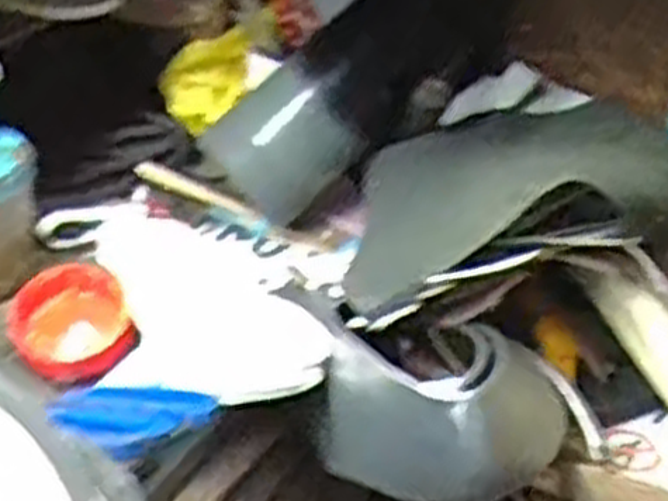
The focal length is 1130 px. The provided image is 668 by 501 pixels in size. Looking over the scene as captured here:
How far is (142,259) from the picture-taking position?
744 millimetres

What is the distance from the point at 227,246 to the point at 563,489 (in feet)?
1.005

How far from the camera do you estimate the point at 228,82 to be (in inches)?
35.71

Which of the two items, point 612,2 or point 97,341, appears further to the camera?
point 612,2

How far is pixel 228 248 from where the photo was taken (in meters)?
0.824

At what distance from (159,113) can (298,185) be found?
184mm

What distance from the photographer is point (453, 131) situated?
0.748m

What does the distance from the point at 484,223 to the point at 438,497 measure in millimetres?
149

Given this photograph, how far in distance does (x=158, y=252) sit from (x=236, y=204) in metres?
0.098

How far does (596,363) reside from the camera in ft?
2.298

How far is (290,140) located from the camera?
74.9 cm

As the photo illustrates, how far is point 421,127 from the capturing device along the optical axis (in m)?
0.767

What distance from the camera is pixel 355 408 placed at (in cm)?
59.4

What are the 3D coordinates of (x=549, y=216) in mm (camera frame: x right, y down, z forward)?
(119, -19, 620)

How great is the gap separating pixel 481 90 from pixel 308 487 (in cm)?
34.9

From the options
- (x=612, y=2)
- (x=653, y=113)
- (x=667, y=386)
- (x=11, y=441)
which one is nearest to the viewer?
(x=11, y=441)

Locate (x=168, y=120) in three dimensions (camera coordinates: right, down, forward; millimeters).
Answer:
(-127, -100, 863)

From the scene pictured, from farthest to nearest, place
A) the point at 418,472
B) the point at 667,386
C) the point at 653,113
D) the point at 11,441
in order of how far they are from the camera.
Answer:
1. the point at 653,113
2. the point at 667,386
3. the point at 418,472
4. the point at 11,441

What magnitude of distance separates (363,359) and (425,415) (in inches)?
1.86

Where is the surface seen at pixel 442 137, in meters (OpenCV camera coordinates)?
(0.072, -0.075, 0.742)

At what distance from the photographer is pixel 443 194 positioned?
2.251 ft

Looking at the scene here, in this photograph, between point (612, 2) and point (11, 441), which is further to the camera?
point (612, 2)

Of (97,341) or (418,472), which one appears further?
(97,341)
